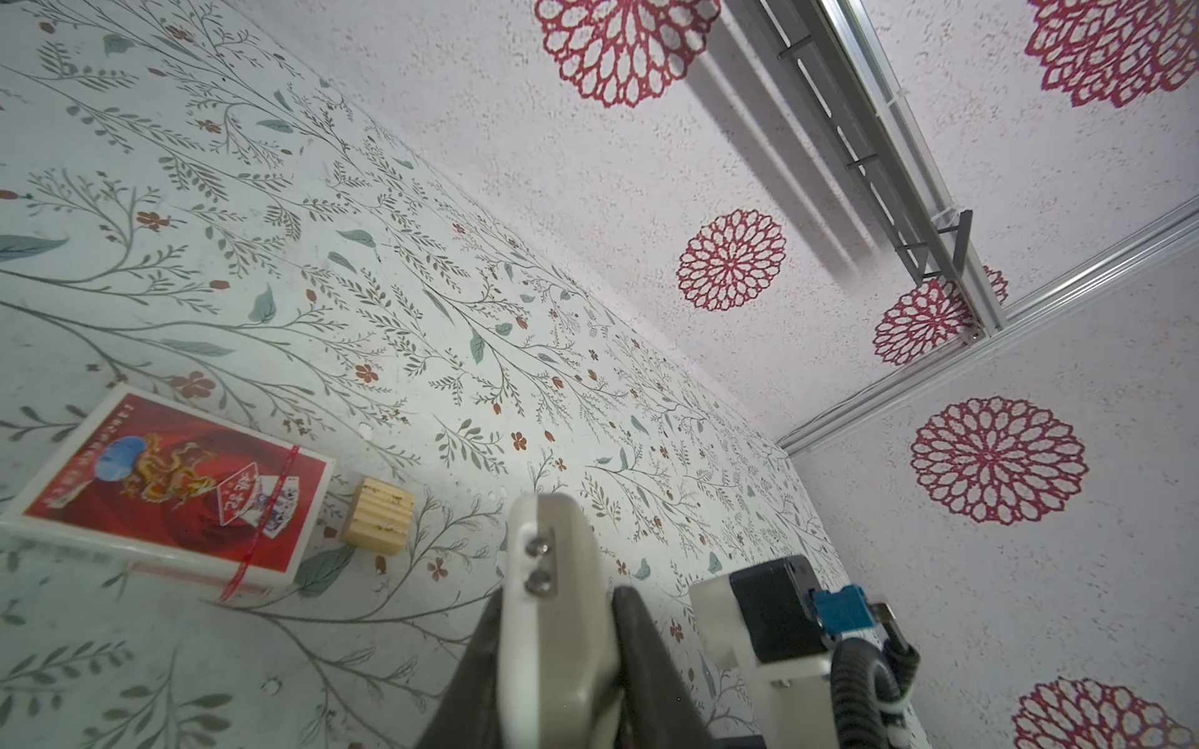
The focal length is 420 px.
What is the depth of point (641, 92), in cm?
52.2
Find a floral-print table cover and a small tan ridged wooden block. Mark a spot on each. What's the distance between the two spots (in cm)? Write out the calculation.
Floral-print table cover: pixel (243, 261), depth ≈ 26.7 cm
Small tan ridged wooden block: pixel (381, 513), depth ≈ 22.2 cm
Offset in the image plane ≈ 17.3 cm
Depth offset = 26.7 − 22.2 = 4.5 cm
Total distance = √(offset in the image plane² + depth offset²) = √(17.3² + 4.5²) = 17.9 cm
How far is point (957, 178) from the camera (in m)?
0.593
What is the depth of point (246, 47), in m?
0.399
